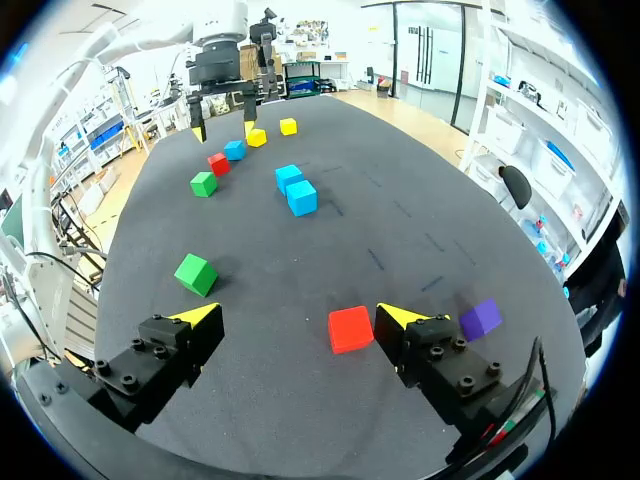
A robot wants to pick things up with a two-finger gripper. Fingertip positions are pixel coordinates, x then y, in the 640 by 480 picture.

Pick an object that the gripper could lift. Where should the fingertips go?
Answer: [[282, 209], [319, 196]]

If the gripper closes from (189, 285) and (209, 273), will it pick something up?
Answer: No

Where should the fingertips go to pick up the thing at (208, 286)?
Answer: [[178, 291], [222, 266]]

